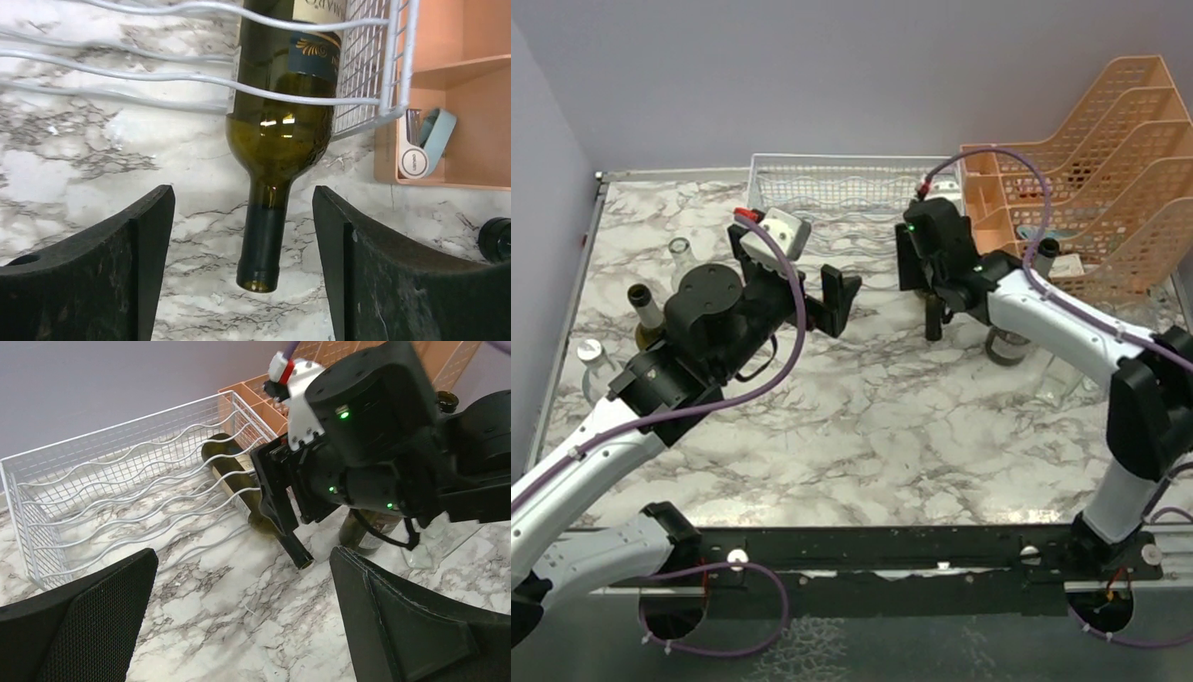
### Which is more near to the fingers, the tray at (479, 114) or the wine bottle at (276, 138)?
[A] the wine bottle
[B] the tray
A

